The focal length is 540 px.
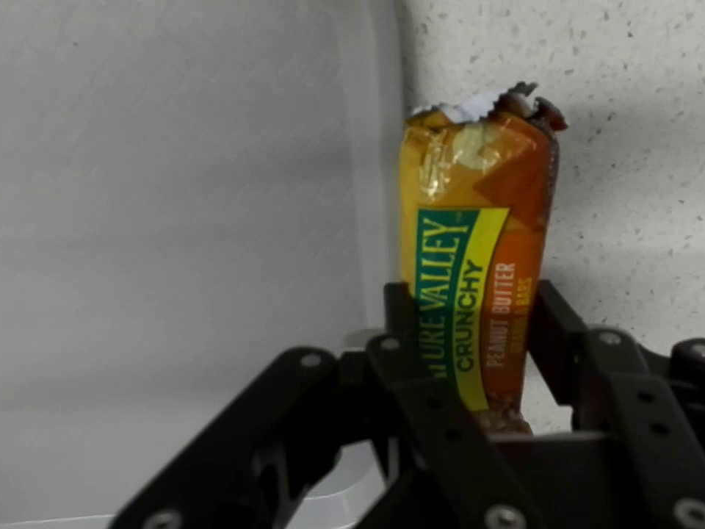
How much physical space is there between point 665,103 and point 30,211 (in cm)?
25.6

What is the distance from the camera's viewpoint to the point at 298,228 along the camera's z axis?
226mm

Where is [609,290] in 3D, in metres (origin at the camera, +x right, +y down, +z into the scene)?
(0.118, 0.012, 0.243)

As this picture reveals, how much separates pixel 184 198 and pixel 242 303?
0.05 m

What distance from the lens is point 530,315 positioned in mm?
150

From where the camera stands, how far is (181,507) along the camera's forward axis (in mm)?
81

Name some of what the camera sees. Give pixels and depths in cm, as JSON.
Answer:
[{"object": "bar", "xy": [469, 220], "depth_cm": 13.7}]

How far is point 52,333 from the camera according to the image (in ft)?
0.81

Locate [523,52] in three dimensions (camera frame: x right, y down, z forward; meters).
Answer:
(0.064, -0.079, 0.197)

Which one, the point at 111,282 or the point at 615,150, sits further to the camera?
the point at 111,282

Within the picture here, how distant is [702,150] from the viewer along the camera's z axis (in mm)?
214

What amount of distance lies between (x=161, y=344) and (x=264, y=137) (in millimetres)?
110

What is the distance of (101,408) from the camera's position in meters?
0.27

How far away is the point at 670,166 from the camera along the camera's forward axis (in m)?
0.22

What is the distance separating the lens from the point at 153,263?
232 millimetres

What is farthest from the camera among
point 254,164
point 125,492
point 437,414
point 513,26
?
point 125,492

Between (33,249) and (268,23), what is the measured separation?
0.14 metres

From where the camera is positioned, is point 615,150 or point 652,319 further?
point 652,319
